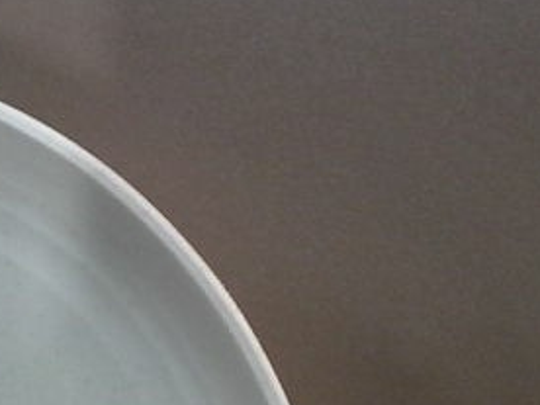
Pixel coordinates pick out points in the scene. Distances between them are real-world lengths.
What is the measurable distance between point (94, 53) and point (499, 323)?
0.10 metres

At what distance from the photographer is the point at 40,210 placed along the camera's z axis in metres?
0.17

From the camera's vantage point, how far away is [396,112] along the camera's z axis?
0.18m

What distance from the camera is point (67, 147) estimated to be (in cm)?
16.4

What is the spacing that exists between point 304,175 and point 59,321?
0.185 ft

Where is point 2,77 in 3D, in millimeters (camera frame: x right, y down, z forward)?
(-56, -26, 183)

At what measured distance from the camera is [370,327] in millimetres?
181

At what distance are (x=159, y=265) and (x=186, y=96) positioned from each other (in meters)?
0.04

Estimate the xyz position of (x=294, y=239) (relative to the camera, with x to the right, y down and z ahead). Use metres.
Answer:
(0.005, 0.007, 0.182)

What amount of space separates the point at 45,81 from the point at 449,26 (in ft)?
0.27

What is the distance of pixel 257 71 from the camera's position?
0.598 feet

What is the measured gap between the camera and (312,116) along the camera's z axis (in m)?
0.18

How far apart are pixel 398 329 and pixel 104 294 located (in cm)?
5.7

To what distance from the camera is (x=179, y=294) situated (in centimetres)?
16.5

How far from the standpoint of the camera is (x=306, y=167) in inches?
7.16

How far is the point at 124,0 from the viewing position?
18.3cm

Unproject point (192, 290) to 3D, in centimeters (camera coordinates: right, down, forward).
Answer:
(-1.4, 1.6, 16.3)
